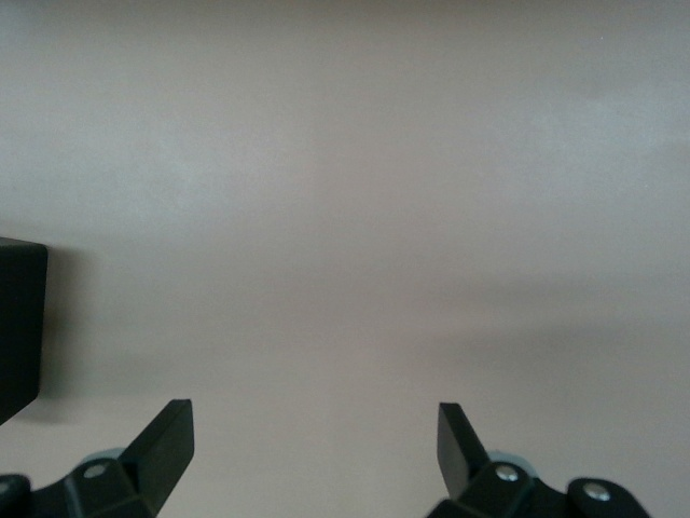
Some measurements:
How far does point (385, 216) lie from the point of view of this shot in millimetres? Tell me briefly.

549 millimetres, roughly.

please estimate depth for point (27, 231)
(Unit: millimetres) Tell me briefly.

It's 560 millimetres away.

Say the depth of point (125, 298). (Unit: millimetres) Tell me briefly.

I'd say 568 millimetres.

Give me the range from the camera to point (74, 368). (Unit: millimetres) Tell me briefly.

About 578 millimetres.

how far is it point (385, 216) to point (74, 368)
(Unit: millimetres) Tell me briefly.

480 millimetres or so.

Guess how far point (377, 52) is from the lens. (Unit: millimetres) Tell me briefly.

Estimated at 527 millimetres.

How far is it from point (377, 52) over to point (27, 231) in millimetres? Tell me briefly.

roughly 524 millimetres

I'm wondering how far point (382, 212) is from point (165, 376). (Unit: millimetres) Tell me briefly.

approx 375 millimetres

